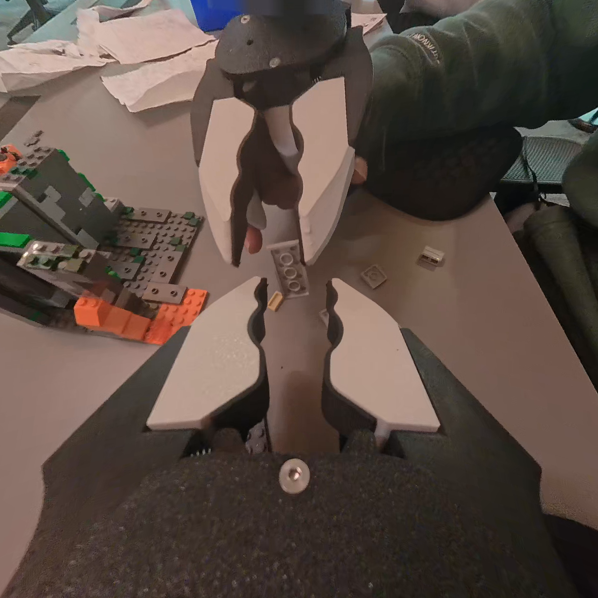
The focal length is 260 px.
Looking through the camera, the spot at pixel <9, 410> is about 17.2 centimeters away.
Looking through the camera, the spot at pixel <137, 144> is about 31.4 centimeters away.
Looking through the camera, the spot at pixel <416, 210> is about 23.3 centimeters away.
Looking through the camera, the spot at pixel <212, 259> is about 22.5 centimeters away.
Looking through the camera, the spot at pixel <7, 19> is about 272.2 centimeters away.
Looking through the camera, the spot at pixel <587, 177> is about 19.1 centimeters away.
